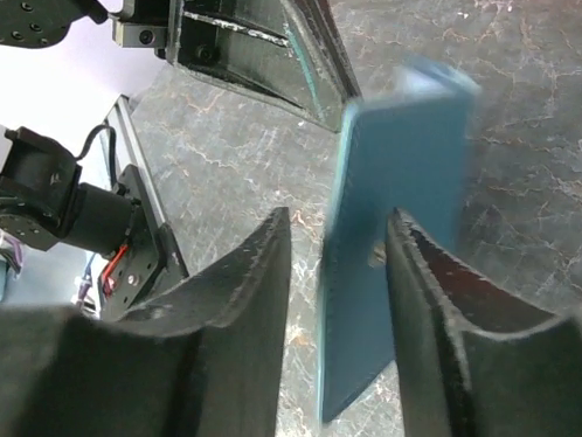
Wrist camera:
(1) The blue cover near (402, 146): nearer than 1 centimetre to the end effector's fingertips?
Solution: Nope.
